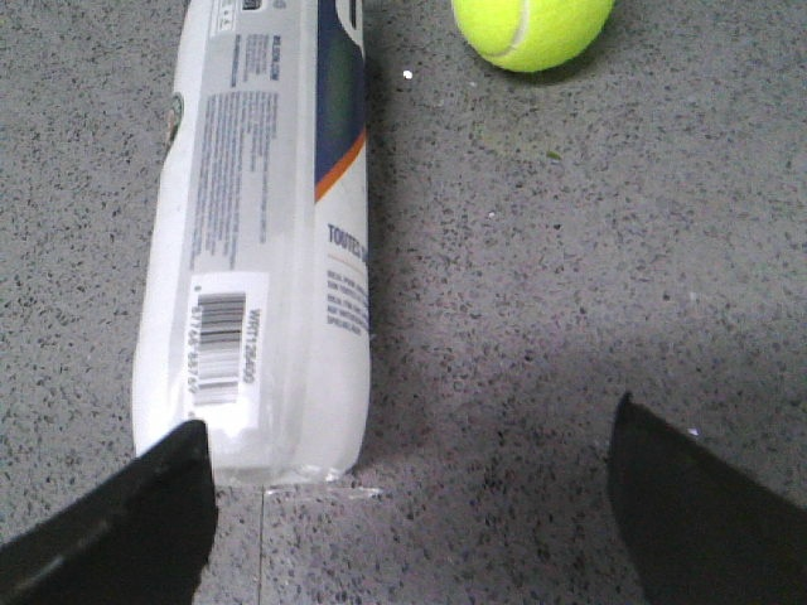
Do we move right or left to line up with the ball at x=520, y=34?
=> For the ball at x=520, y=34, it's right.
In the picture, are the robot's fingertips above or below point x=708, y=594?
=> The robot's fingertips appear above point x=708, y=594 in the picture.
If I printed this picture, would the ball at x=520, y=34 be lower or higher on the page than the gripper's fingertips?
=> The ball at x=520, y=34 is higher in the picture.
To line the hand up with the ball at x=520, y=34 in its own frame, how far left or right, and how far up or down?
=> You'd move 43 mm to the right and 78 mm up.
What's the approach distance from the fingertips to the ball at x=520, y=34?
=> Roughly 164 mm.
